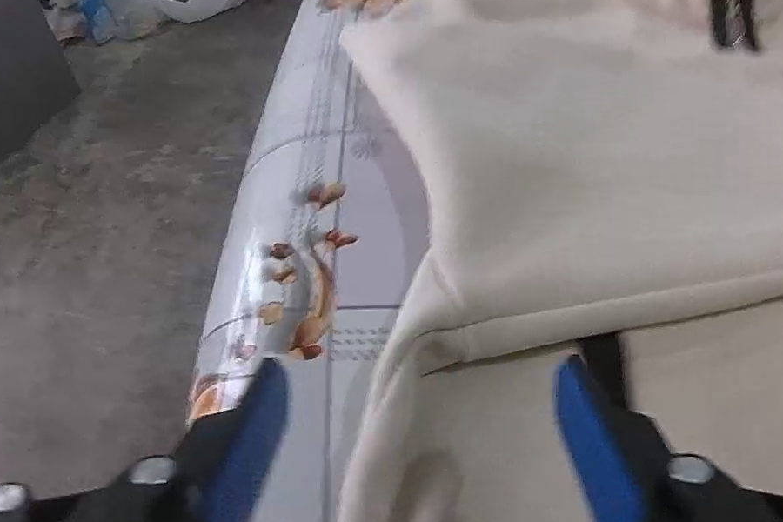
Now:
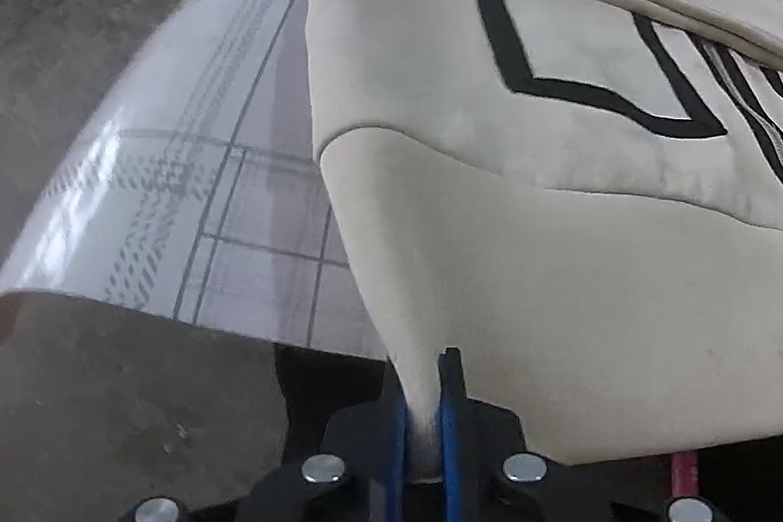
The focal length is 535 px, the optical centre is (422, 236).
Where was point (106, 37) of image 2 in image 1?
[146, 205]
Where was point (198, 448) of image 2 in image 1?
out of view
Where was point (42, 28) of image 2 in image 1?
[76, 206]
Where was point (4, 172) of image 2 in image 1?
[82, 392]
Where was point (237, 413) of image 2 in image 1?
out of view
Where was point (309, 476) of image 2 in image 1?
on the gripper
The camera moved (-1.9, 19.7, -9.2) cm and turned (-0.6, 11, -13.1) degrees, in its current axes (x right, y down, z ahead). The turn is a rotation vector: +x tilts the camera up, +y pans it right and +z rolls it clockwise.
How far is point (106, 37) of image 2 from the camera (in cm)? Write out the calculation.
Same point in image 1: (146, 205)
Lens distortion: too large to triangulate
Estimated depth ≈ 87.7 cm
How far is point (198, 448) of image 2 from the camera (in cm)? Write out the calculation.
Same point in image 1: out of view, so can't triangulate
Estimated depth ≈ 55.7 cm
